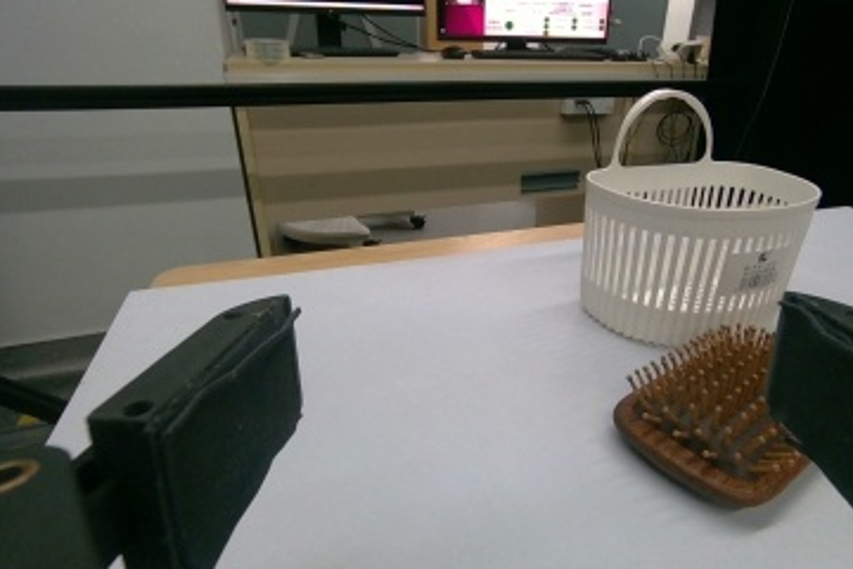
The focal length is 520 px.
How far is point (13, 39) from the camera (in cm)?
106.0
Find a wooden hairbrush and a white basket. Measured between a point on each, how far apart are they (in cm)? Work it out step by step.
Wooden hairbrush: at (693, 420), depth ≈ 24.2 cm
White basket: at (697, 226), depth ≈ 30.3 cm
Gap in the image plane ≈ 10.3 cm
Depth gap = 30.3 - 24.2 = 6.1 cm
Total distance = sqrt(gap in the image plane^2 + depth gap^2) = sqrt(10.3^2 + 6.1^2) = 12.0 cm
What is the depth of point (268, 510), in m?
0.22
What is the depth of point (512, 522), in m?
0.22
